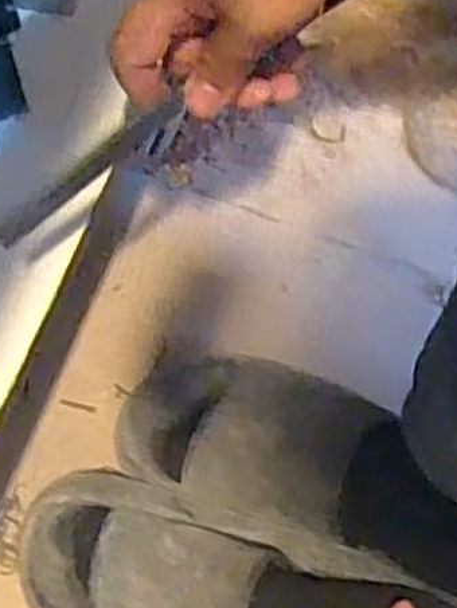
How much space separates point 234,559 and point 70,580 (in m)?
0.12

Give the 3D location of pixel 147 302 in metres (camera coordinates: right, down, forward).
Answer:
(-0.059, -0.001, 0.646)

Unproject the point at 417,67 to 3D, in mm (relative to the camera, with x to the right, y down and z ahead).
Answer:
(153, -192, 737)

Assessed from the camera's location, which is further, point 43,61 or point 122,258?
point 122,258

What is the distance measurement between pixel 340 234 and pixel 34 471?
0.28 meters

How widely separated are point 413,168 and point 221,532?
331mm

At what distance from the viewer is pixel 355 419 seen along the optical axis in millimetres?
574

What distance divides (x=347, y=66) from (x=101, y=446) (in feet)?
1.21

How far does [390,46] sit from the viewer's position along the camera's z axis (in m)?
0.74

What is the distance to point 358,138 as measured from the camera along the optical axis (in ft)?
2.33

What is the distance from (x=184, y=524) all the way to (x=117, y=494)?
0.05 m

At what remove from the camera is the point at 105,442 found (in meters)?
0.61

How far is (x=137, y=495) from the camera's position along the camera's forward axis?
1.810 feet

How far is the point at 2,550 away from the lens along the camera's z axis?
0.59 metres

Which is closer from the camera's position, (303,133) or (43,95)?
(43,95)

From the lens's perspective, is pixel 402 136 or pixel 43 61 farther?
pixel 402 136

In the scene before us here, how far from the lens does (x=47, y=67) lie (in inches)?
19.88

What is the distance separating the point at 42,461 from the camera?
609 millimetres

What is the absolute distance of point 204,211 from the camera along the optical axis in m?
0.68

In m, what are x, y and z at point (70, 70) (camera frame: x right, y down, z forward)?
(-0.089, -0.132, 0.501)

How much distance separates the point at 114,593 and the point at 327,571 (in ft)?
0.41
